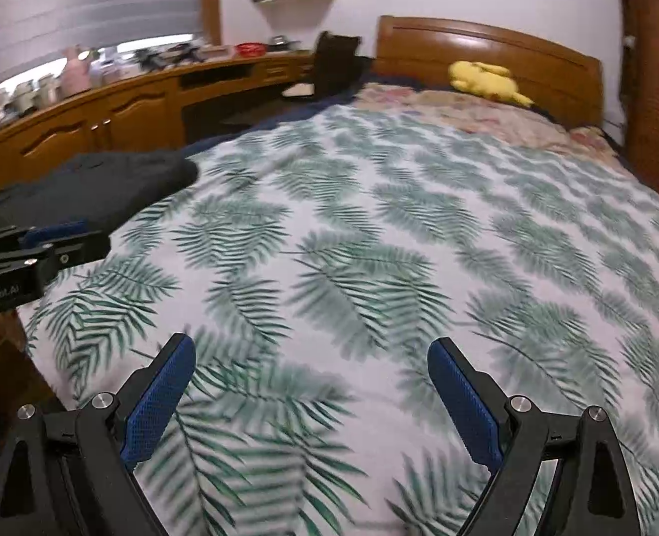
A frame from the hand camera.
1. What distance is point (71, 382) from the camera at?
Around 0.179 meters.
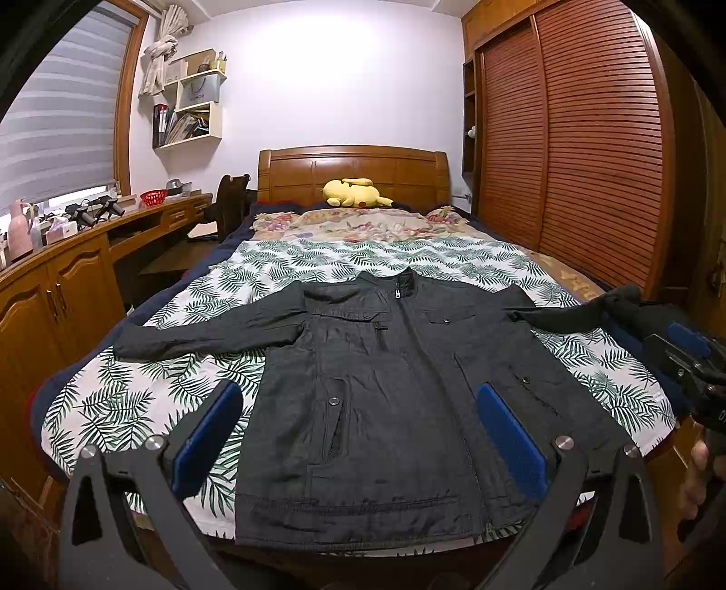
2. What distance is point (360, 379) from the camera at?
Around 0.402 meters.
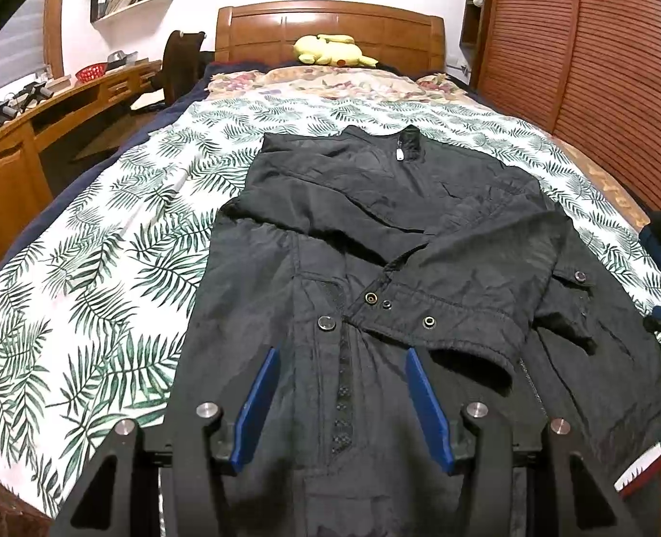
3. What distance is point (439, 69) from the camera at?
Around 1.543 meters.
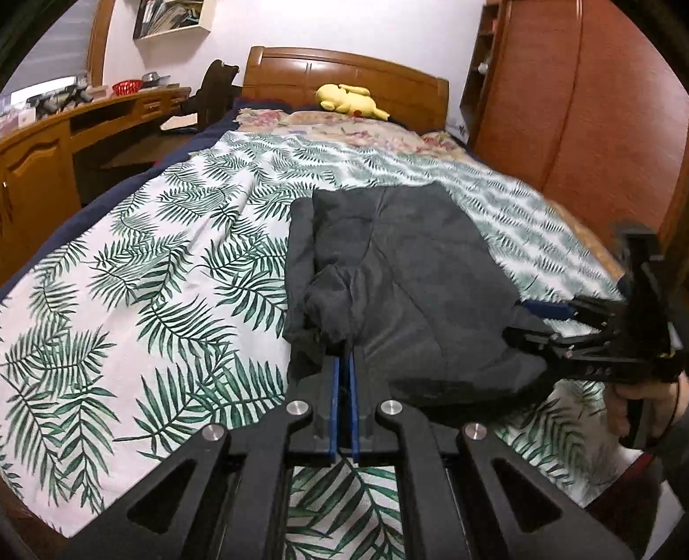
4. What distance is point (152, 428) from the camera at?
Around 0.132 meters.
